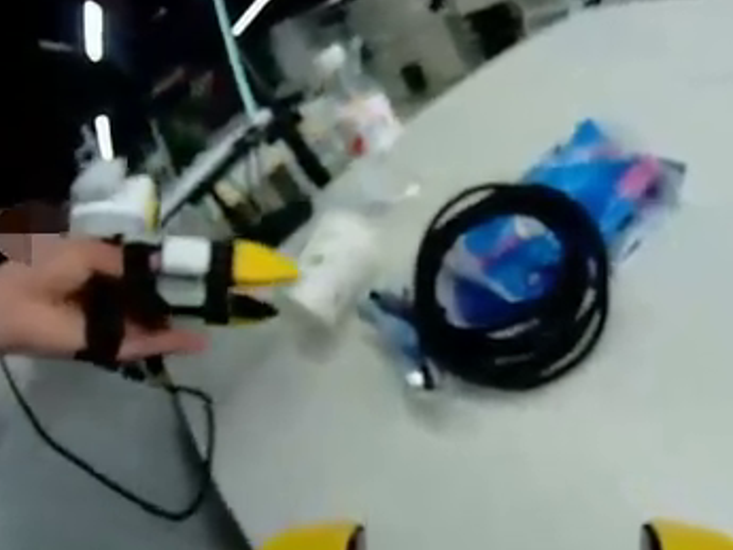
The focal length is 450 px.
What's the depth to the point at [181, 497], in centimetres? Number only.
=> 30.4
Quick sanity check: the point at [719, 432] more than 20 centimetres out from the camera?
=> no
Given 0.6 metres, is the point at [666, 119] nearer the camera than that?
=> yes
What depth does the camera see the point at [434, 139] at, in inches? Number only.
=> 22.6
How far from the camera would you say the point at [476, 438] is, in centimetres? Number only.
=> 19.7
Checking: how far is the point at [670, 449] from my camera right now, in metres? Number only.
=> 0.134
